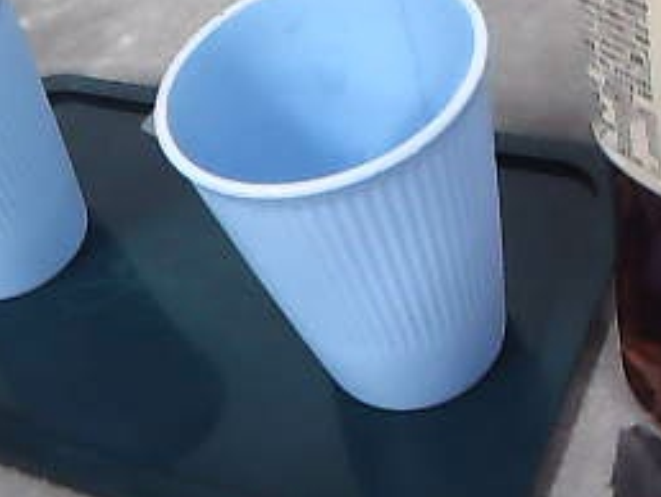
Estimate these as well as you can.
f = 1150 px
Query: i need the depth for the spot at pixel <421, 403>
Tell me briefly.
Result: Measured from the camera, the spot at pixel <421, 403> is 32.8 centimeters away.
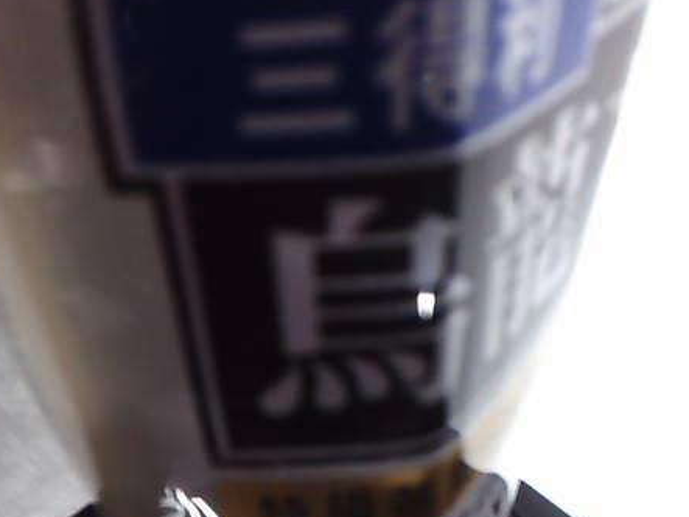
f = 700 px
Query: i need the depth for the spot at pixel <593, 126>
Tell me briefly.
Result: Measured from the camera, the spot at pixel <593, 126> is 21.8 centimeters away.
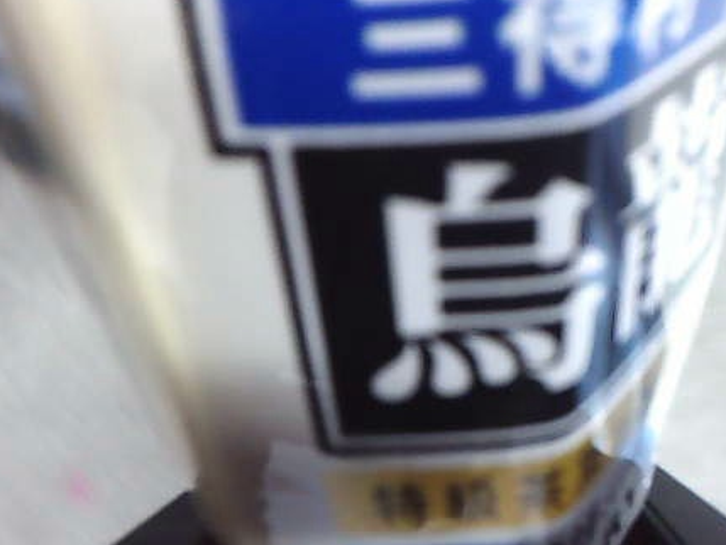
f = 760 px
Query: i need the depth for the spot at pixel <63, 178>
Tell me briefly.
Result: Measured from the camera, the spot at pixel <63, 178> is 6.2 centimeters away.
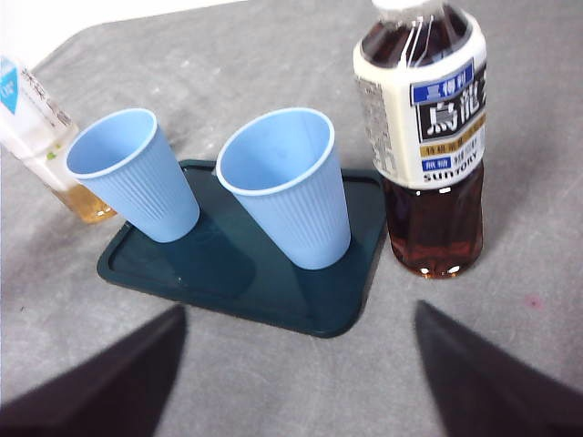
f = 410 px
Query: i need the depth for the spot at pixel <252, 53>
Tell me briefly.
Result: Measured from the camera, the spot at pixel <252, 53> is 59.7 centimeters away.
